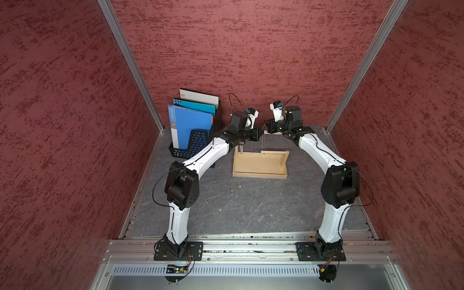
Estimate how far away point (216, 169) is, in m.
1.023
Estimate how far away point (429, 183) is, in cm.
61.4
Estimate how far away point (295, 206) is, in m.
0.887
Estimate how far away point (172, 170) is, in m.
0.498
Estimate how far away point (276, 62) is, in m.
0.906
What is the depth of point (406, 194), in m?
0.700
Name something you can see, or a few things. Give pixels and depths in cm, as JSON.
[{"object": "white grey folder", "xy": [198, 97], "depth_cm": 99.7}]
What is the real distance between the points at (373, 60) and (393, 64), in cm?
13.3
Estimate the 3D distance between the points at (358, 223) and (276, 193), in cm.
40.5
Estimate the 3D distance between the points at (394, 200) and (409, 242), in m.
0.159
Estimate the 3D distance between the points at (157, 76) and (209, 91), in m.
0.295
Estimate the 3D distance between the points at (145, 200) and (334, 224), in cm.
85.8
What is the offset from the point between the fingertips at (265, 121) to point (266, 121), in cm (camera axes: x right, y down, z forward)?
0.4, 0.1, -2.0
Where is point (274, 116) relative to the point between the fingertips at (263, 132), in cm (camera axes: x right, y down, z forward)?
4.6, -7.3, -4.7
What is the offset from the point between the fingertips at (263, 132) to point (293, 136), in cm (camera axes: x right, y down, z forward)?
9.1, 3.0, -17.5
